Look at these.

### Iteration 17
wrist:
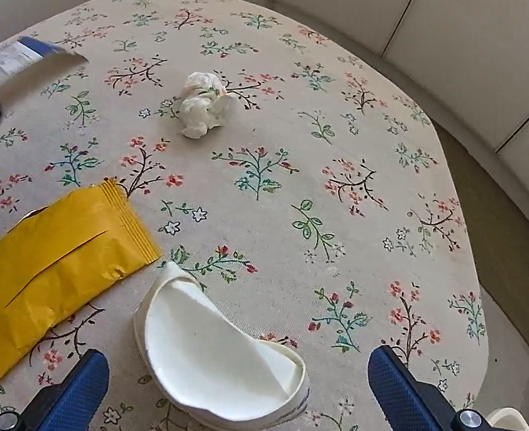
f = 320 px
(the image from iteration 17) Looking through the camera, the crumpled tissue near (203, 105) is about 8.2 inches away.
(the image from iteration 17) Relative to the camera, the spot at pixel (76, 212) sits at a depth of 6.2 inches.

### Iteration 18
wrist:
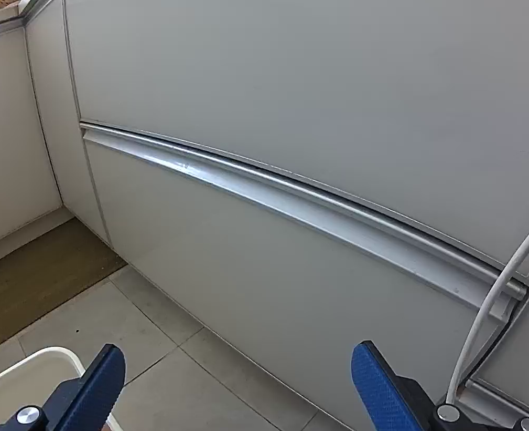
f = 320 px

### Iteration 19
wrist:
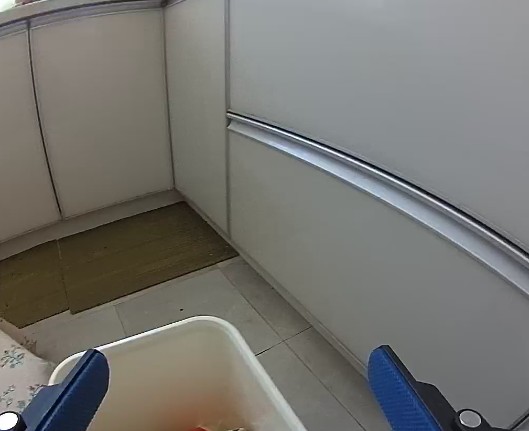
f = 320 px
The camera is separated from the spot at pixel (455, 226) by 12.5 inches.
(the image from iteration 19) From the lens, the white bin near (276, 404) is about 10.4 inches away.

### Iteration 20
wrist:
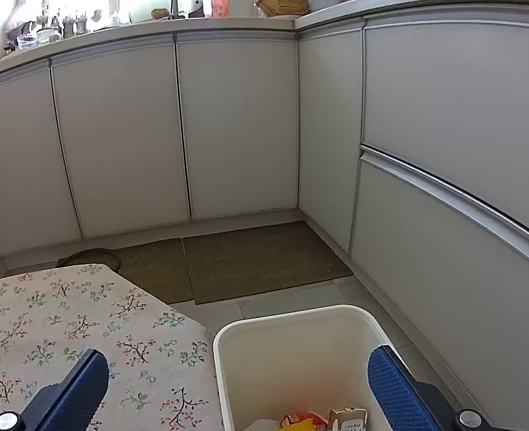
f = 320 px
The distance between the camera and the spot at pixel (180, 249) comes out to 43.3 inches.
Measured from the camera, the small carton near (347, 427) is 14.9 inches away.
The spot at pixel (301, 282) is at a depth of 36.7 inches.
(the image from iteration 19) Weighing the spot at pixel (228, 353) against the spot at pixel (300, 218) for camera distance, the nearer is the spot at pixel (228, 353).
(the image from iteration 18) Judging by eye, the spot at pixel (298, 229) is 11.8 inches from the camera.
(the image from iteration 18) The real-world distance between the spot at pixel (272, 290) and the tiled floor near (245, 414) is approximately 10.8 inches.
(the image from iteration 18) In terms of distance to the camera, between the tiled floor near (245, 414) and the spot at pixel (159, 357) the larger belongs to the spot at pixel (159, 357).
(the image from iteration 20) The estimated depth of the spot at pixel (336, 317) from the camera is 17.2 inches.
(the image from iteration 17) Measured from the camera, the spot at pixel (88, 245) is 5.9 inches away.
